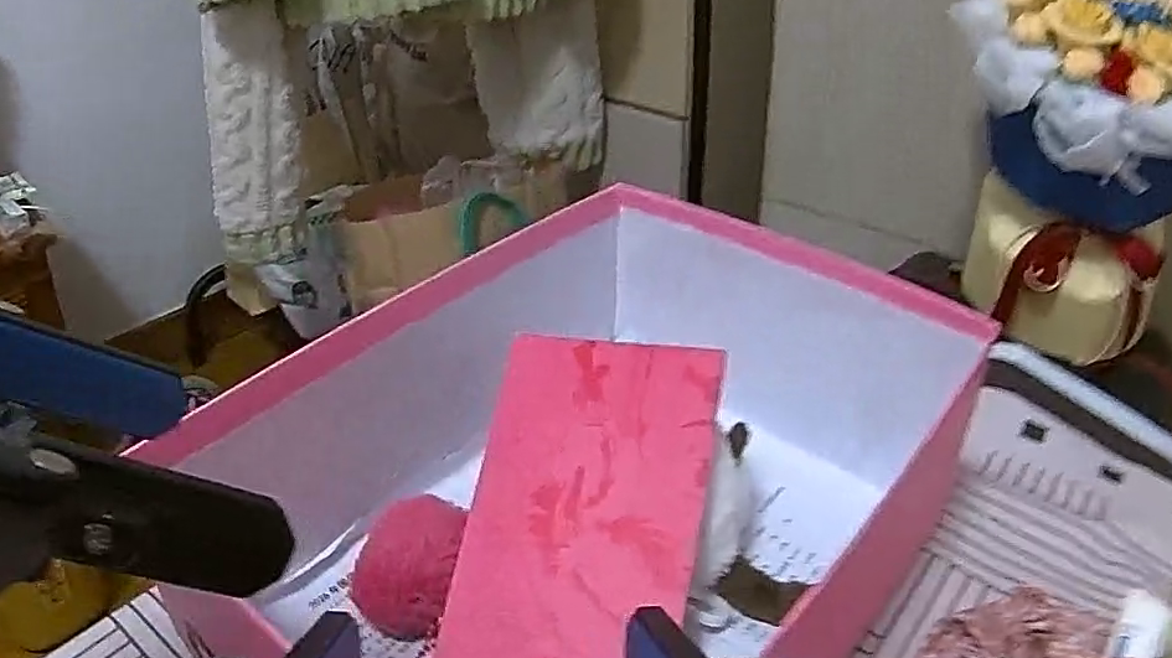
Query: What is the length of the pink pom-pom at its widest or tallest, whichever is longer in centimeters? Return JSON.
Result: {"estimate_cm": 5.9}
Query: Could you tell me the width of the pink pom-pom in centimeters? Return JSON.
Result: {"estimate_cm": 3.8}
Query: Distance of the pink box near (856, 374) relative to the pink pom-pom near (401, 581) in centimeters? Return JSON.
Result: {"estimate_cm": 22.3}
